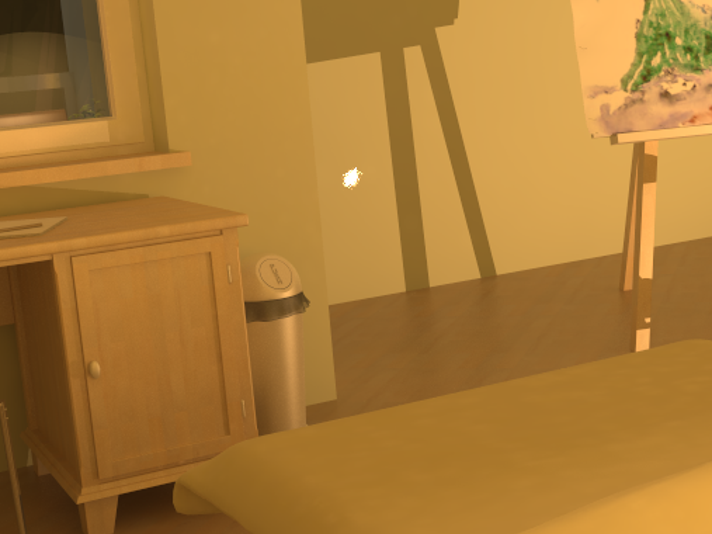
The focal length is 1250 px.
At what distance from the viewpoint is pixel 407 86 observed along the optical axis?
18.1 feet

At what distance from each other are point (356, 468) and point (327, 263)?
3.48 meters

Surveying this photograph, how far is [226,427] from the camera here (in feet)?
10.1

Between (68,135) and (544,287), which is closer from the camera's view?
(68,135)

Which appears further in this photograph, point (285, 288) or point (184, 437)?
point (285, 288)

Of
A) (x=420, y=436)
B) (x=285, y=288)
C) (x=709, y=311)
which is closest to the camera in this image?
(x=420, y=436)

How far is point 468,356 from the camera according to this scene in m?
4.38

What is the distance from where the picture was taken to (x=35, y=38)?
11.8 feet

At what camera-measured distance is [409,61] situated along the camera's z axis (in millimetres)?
5522

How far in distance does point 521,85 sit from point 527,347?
1781mm

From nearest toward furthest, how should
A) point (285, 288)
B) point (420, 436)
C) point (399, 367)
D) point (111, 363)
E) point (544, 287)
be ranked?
point (420, 436)
point (111, 363)
point (285, 288)
point (399, 367)
point (544, 287)

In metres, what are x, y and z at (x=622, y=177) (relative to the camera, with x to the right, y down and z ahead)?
(1.31, -0.44, 6.11)

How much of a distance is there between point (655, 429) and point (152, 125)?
7.02ft

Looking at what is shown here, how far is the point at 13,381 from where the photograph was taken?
11.6ft

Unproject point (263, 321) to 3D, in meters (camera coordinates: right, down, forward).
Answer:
(-0.26, 0.15, 3.51)

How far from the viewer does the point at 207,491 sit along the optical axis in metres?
2.16

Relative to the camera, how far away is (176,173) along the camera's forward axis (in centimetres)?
366

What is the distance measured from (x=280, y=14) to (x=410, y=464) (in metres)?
2.07

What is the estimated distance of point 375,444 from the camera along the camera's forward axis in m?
2.12

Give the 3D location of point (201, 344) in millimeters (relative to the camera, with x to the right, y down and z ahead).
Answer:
(-375, 189, 3028)

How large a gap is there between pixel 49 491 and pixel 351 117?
8.42 ft

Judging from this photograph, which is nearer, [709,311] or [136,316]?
[136,316]

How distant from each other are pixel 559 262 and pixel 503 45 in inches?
42.4
